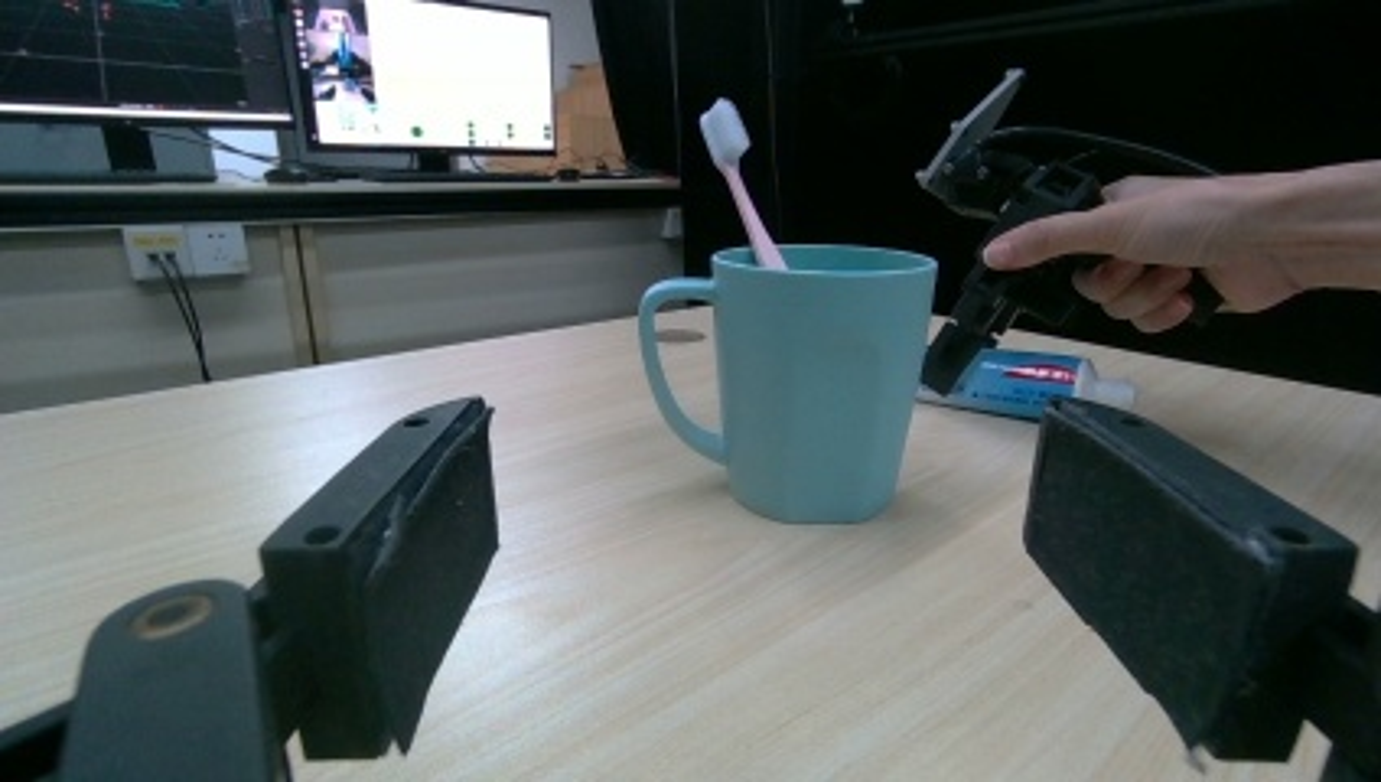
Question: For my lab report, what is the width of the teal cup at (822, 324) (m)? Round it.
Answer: About 0.11 m.

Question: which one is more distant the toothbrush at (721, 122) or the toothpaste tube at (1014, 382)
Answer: That would be the toothpaste tube.

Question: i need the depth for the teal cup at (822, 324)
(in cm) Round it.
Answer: That's 25 cm.

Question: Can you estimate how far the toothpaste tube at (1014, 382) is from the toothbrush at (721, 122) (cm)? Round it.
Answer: Roughly 21 cm in a straight line.

